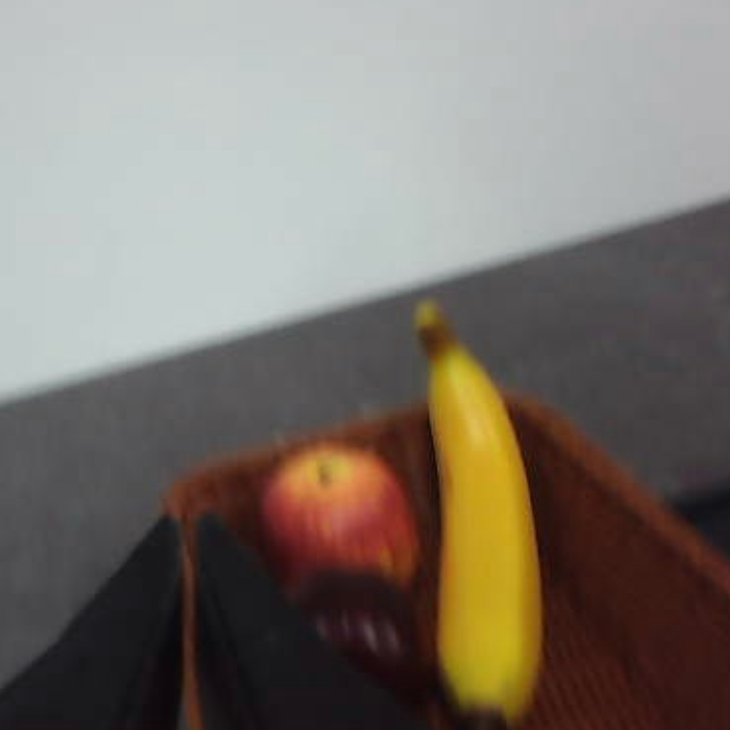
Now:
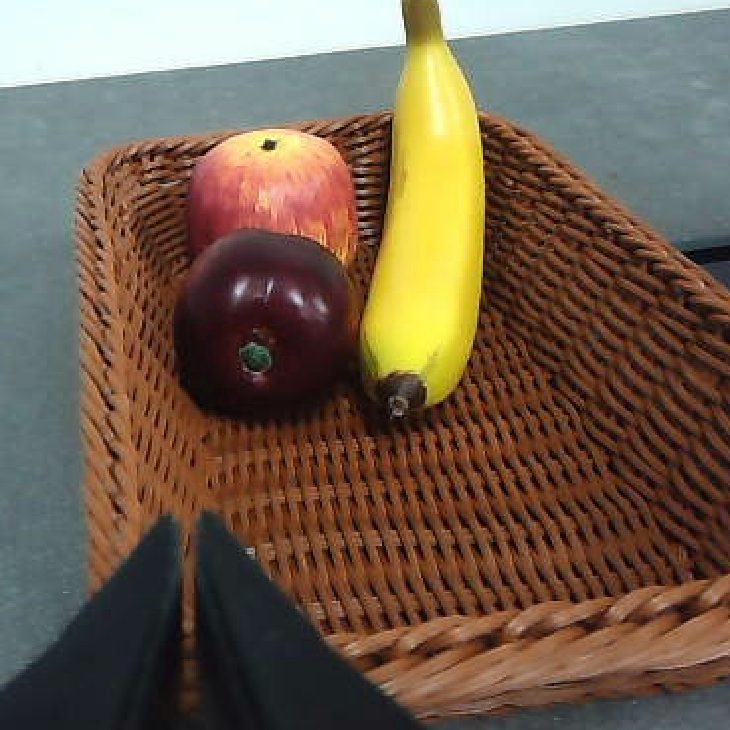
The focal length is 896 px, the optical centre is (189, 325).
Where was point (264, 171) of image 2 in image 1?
[323, 505]
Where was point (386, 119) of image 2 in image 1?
[424, 418]
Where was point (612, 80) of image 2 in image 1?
[632, 299]
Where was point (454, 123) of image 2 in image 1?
[485, 423]
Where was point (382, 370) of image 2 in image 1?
[463, 699]
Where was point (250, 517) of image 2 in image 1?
out of view
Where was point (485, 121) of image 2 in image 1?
[515, 405]
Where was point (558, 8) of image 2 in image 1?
[569, 228]
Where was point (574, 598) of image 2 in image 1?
out of view
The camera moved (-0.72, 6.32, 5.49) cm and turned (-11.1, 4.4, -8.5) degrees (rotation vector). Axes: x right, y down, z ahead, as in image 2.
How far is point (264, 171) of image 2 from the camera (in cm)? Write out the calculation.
Same point in image 1: (323, 505)
Lens distortion: small
With the camera's turn undone = (323, 505) rotated by (11.1, -4.4, 8.5) degrees = (237, 341)
Parallax in y = 341 − 171 = 170 px
Pixels from centre = 341 − 325 = 16 px
Depth = (focal length × move down − pixels from centre × move ahead) ÷ parallax = (896 × 6.32 − 16 × 5.49) ÷ 170 = (5662.72 − 87.84) ÷ 170 = 5574.88 ÷ 170 = 32.8 cm
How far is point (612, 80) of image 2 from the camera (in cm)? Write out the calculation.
Same point in image 1: (632, 299)
Lens distortion: small
With the camera's turn undone = (632, 299) rotated by (11.1, -4.4, 8.5) degrees = (568, 187)
Parallax in y = 187 − 80 = 107 px
Pixels from centre = 187 − 325 = -138 px
Depth = (focal length × move down − pixels from centre × move ahead) ÷ parallax = (896 × 6.32 − (-138) × 5.49) ÷ 107 = (5662.72 − (-757.62)) ÷ 107 = 6420.34 ÷ 107 = 60.0 cm
